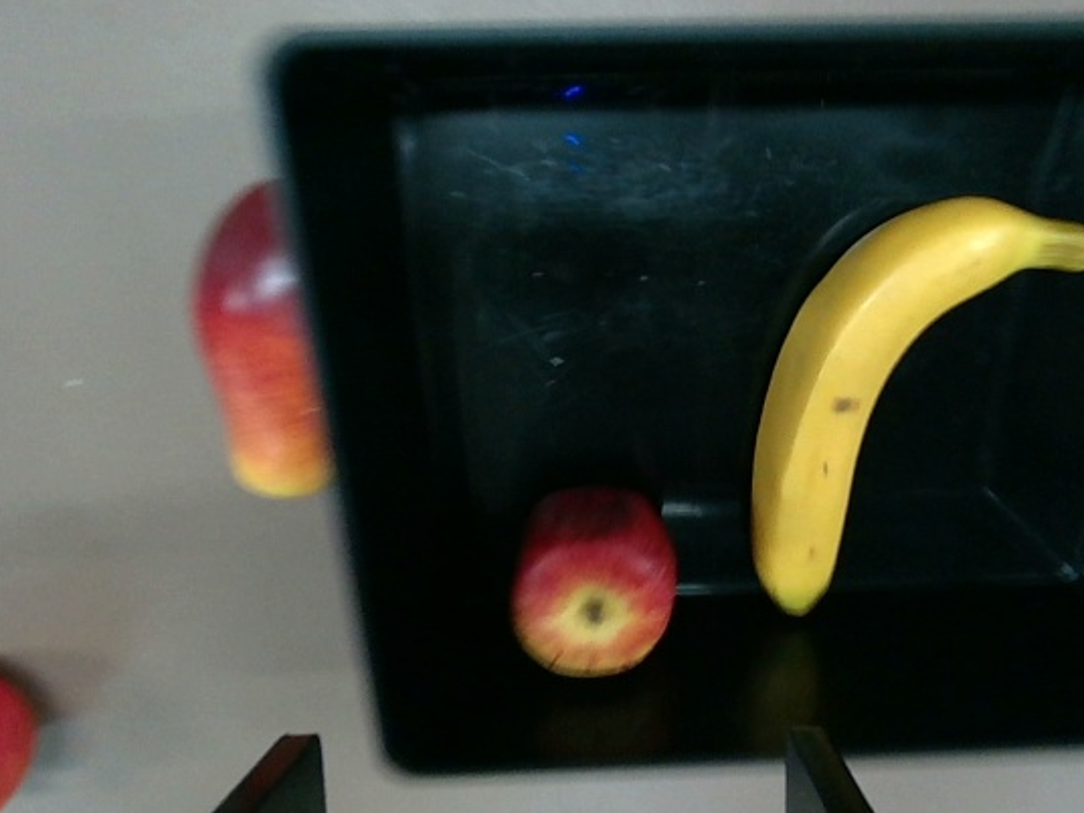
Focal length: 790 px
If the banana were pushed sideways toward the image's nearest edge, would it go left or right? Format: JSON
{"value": "right"}
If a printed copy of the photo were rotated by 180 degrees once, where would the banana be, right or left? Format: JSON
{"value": "left"}
